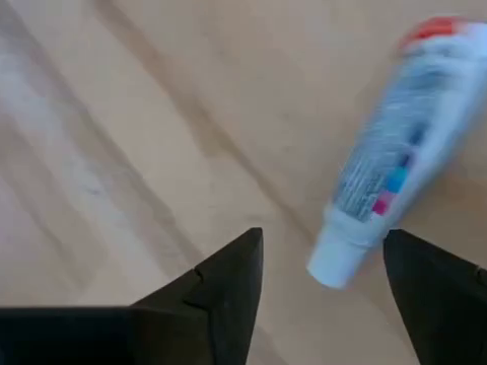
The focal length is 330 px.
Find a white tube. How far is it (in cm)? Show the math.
Position in the image: (457, 51)
Opposite edges: (317, 279), (473, 22)
Span in pixels = sqrt((473 - 317)**2 + (279 - 22)**2) = 301 px
Physical span ~ 9.8 cm
Distance from the camera = focal length * physical span / span in pixels = 330 * 9.8 / 301 = 10.7 cm
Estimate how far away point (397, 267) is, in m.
0.095
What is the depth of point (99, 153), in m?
0.167
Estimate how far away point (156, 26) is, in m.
0.149
